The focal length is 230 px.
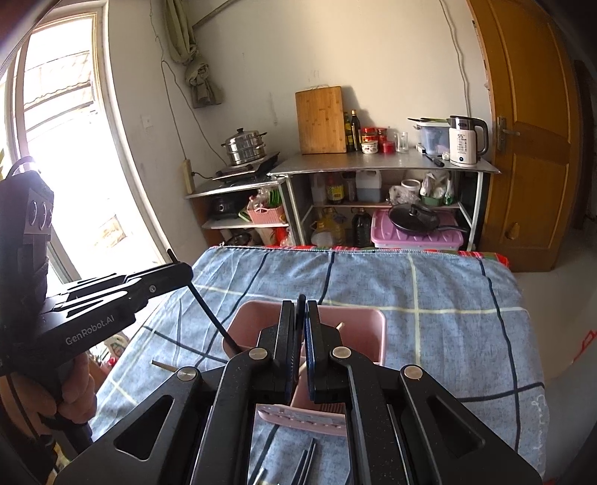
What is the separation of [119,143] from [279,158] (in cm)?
110.6

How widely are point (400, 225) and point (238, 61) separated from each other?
1545 millimetres

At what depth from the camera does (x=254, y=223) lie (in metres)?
1.384

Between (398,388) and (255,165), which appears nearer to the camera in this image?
(398,388)

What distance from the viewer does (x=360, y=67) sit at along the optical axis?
1.024 m

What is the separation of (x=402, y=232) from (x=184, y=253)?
1.381 meters

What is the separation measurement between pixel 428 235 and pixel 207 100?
171.8 centimetres

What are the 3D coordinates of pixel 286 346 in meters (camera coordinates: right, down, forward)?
(-0.004, 0.037, 0.084)

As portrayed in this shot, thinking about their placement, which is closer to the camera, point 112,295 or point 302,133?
point 112,295

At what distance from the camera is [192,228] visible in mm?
1492

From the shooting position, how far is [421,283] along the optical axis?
0.374 meters

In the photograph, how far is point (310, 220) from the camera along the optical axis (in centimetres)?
148.6

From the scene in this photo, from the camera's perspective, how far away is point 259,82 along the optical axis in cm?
126.2

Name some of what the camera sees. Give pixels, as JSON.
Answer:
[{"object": "thin black chopstick", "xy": [209, 313]}]

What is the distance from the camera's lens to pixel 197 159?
4.711ft

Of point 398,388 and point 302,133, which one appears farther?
point 302,133

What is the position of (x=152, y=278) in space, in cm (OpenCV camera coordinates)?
(-10.0, 1.9, 13.6)

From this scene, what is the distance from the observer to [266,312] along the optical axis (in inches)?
9.32
